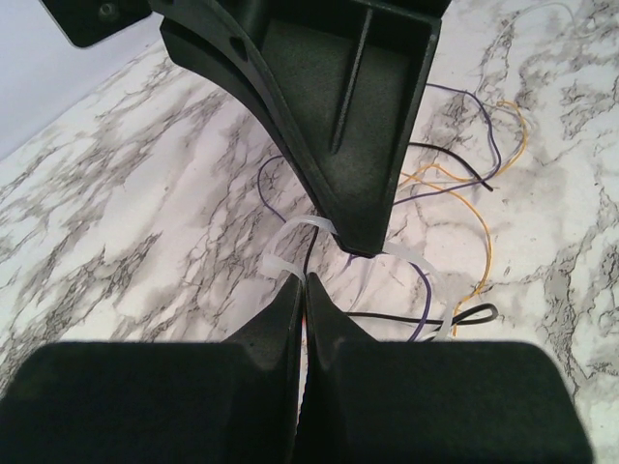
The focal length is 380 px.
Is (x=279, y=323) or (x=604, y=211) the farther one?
(x=604, y=211)

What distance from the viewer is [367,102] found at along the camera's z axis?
0.427 ft

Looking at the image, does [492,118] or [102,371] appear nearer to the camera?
[102,371]

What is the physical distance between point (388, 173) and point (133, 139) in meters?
0.399

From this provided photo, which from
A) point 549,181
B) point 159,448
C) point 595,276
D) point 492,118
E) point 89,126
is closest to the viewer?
point 159,448

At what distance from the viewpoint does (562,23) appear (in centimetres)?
37.3

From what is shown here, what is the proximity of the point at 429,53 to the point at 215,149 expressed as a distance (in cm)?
30.2

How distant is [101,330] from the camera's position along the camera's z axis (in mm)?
291

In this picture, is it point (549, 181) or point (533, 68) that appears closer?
point (549, 181)

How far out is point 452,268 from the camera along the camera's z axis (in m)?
0.251

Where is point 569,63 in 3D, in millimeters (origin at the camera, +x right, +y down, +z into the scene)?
(234, -153, 337)

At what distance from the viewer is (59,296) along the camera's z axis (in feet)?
1.059

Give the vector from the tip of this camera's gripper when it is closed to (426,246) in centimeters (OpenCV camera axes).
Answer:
(8.8, -0.9, 11.6)

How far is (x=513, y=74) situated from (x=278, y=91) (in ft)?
1.035

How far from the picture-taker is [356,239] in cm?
12.4

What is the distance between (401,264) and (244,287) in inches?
4.56

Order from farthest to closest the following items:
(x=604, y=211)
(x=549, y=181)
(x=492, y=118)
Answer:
(x=492, y=118), (x=549, y=181), (x=604, y=211)

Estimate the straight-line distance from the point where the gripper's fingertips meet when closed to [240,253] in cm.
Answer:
15.9

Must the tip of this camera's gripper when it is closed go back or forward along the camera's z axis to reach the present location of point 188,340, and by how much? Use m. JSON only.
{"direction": "forward", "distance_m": 0.117}

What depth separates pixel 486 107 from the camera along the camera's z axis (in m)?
0.331

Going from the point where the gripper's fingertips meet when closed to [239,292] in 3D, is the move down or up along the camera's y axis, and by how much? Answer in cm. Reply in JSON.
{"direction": "down", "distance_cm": 2.6}

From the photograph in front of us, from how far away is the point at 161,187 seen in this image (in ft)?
1.233

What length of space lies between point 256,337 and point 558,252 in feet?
0.758

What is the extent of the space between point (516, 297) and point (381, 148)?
0.159 meters

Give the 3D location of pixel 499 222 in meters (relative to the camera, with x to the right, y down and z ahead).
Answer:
(0.132, -0.007, 0.262)

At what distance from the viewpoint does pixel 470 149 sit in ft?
1.007

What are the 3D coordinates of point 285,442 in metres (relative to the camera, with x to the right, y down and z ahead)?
(-0.004, 0.037, 0.066)
